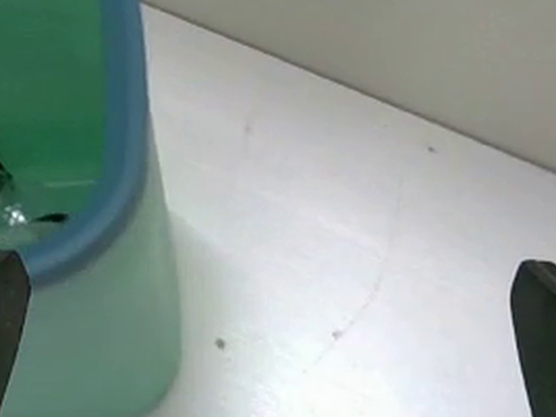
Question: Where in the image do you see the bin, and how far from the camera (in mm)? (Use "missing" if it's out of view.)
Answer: (98, 324), 343 millimeters

